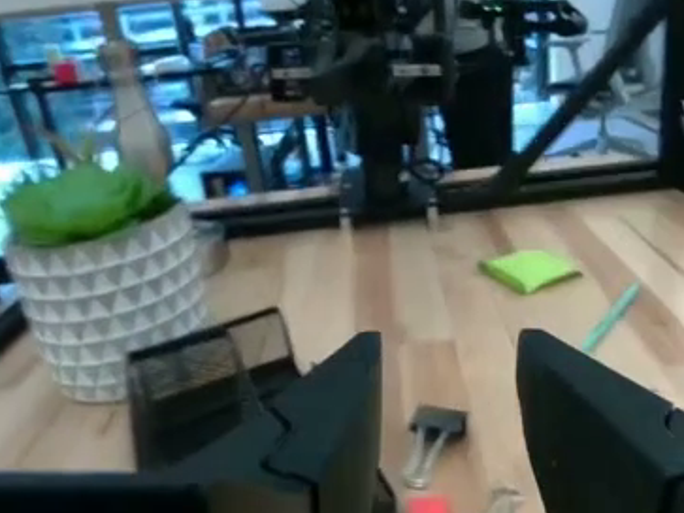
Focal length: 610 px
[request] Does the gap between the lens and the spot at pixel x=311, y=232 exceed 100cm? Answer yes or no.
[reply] No.
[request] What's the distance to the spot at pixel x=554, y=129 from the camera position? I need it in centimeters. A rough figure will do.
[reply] Maybe 71cm.
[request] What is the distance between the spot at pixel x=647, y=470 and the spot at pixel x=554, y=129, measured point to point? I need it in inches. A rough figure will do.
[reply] About 28in apart.
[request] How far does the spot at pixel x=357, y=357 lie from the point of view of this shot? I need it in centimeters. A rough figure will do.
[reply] Around 9cm.
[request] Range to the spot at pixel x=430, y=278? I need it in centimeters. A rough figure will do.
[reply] Maybe 60cm.
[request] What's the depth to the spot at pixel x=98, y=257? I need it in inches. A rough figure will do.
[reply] 17in, roughly.
